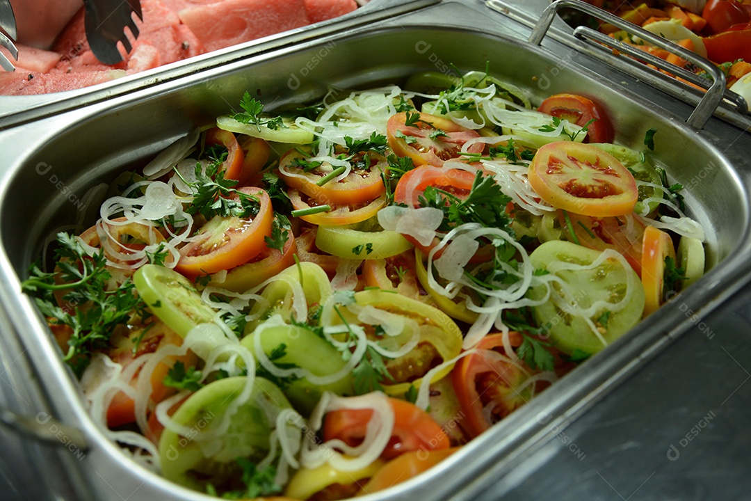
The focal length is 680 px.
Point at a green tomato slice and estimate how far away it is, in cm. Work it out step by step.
Pixel: (219, 445)
Edge pixels: (165, 476), (276, 387)
Size in pixels = sqrt((276 - 165)^2 + (476 - 387)^2) = 142 px
Real size ≈ 6.7 cm
Distance = focal length * real size / size in pixels = 680 * 6.7 / 142 = 32.1 cm
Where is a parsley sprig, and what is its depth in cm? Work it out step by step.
Pixel: (84, 299)
Edge pixels: (57, 234), (108, 344)
Size in pixels = sqrt((108 - 57)^2 + (344 - 234)^2) = 121 px
Real size ≈ 6.5 cm
Distance = focal length * real size / size in pixels = 680 * 6.5 / 121 = 36.5 cm
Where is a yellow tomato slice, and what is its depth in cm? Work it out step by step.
Pixel: (583, 179)
Edge pixels: (532, 162), (638, 199)
Size in pixels = sqrt((638 - 532)^2 + (199 - 162)^2) = 112 px
Real size ≈ 6.9 cm
Distance = focal length * real size / size in pixels = 680 * 6.9 / 112 = 41.9 cm
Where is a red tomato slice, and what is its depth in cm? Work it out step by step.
Pixel: (402, 433)
Edge pixels: (325, 424), (448, 437)
Size in pixels = sqrt((448 - 325)^2 + (437 - 424)^2) = 124 px
Real size ≈ 5.9 cm
Distance = focal length * real size / size in pixels = 680 * 5.9 / 124 = 32.4 cm
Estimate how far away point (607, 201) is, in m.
0.40
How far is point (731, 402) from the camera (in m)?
0.33
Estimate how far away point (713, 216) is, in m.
0.43
